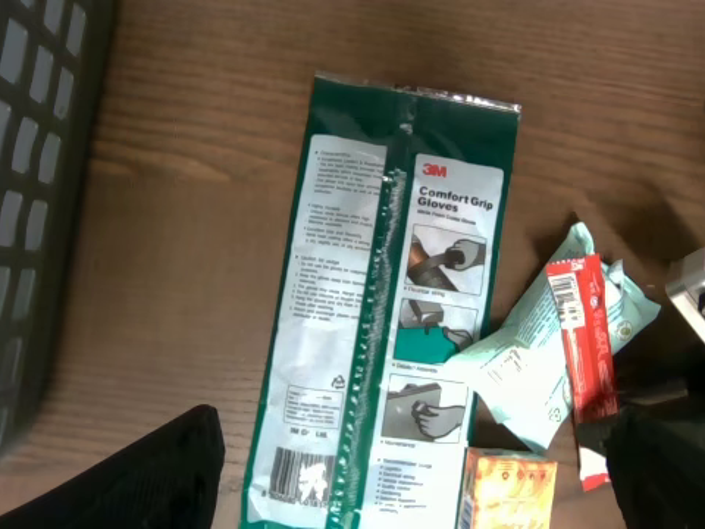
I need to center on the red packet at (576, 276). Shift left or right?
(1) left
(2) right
2
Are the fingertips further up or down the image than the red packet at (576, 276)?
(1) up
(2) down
2
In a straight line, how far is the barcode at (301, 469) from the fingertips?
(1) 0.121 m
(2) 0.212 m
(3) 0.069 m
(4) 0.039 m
2
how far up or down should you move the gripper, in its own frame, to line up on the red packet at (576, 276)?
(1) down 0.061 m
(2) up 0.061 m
1
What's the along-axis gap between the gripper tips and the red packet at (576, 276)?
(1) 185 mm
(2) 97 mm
1
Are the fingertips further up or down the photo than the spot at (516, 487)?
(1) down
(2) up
2
